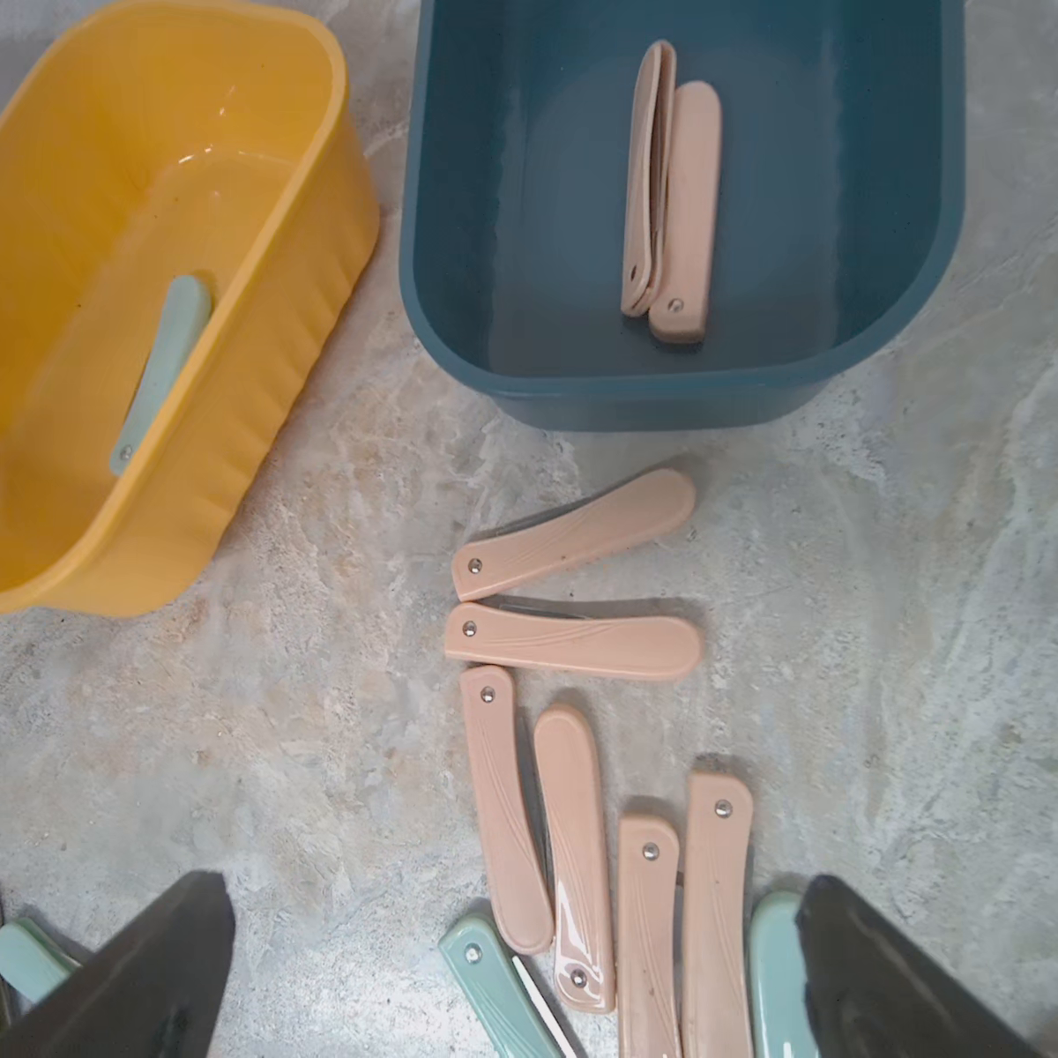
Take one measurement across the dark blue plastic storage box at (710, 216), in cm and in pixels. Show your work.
True size ≈ 16.6 cm
Edges: (403, 216), (963, 216)
Size in the image = 963 - 403 = 560 px
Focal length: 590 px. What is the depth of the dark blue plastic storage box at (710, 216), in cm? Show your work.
Distance from the camera = focal length × true size / size in the image = 590 × 16.6 / 560 = 17.5 cm
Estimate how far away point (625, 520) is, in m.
0.231
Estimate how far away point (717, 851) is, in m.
0.208
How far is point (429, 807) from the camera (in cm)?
24.7
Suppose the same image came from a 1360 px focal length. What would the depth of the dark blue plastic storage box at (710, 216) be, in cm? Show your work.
Distance from the camera = focal length × true size / size in the image = 1360 × 16.6 / 560 = 40.3 cm
